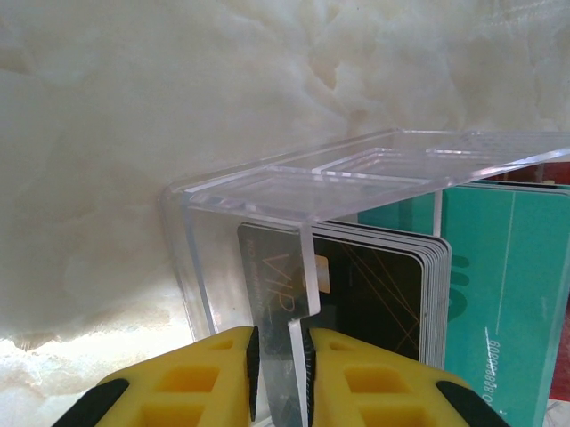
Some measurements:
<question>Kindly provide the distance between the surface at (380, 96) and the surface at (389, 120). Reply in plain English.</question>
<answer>Roughly 0.011 m.</answer>
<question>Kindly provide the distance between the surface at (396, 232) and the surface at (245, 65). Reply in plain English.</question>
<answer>Roughly 0.063 m.</answer>
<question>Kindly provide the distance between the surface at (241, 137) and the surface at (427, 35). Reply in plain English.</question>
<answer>Roughly 0.089 m.</answer>
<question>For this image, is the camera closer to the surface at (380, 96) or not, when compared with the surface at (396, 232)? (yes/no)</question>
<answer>No.</answer>
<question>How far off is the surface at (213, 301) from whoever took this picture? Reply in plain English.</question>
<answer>Roughly 0.116 m from the viewpoint.</answer>
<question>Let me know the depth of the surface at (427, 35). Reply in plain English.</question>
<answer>About 0.136 m.</answer>
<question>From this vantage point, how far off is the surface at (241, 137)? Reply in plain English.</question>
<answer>About 0.107 m.</answer>
